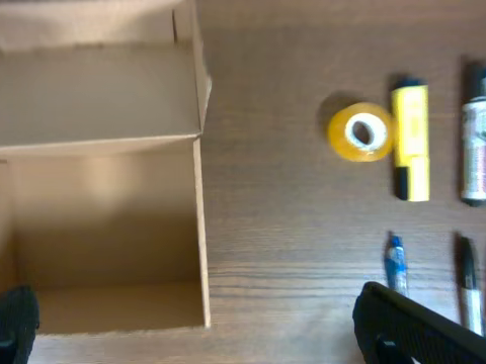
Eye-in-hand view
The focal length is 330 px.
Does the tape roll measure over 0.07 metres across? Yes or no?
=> no
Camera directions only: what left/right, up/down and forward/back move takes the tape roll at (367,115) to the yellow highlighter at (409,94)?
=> 0.042 metres right, 0.021 metres up, 0.003 metres forward
